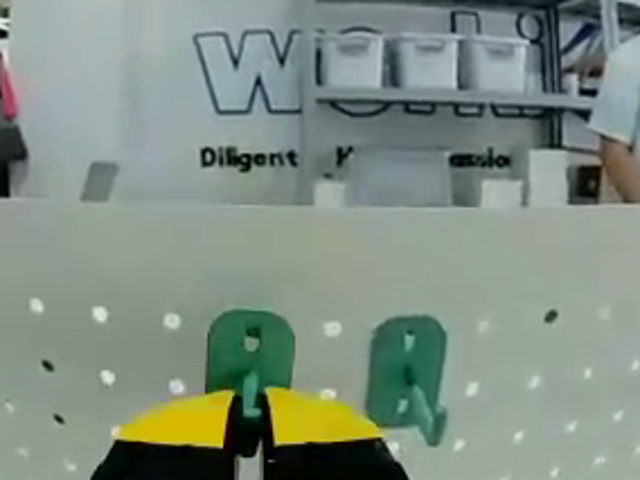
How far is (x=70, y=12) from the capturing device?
6.695 feet

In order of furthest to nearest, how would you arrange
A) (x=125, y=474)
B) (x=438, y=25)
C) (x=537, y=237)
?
(x=438, y=25), (x=537, y=237), (x=125, y=474)

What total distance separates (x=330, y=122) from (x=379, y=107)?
283mm

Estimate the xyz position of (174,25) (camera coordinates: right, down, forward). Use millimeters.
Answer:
(-779, -1165, 2325)

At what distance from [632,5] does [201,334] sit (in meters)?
2.719

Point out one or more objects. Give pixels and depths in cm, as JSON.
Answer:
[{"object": "green hook", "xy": [249, 352], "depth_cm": 14.9}]

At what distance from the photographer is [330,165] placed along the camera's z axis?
252.6 centimetres

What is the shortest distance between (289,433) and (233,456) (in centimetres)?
1.3

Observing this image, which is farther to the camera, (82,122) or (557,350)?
(82,122)

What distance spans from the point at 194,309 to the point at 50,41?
258.6 centimetres

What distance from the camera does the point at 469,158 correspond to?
2559mm

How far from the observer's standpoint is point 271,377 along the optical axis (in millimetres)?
149

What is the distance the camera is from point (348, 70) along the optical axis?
1.958 metres

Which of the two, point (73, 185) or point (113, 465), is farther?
point (73, 185)

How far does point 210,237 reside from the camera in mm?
143

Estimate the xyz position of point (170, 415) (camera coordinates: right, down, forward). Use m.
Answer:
(-0.030, 0.038, 0.092)

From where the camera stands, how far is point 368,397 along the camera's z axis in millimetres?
160

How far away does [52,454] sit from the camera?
0.167 metres
